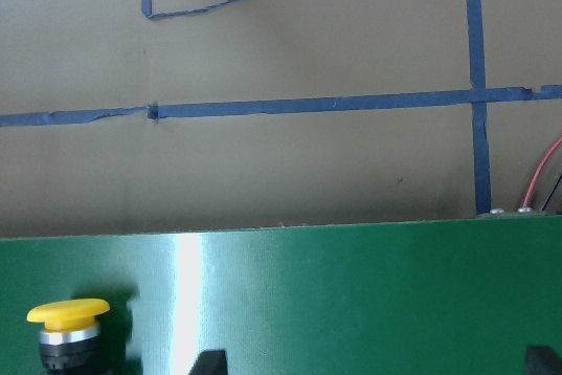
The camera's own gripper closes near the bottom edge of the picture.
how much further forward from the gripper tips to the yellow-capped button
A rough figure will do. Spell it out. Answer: One hundred one millimetres
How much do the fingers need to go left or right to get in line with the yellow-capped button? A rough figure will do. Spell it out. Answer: One hundred fifty-four millimetres left
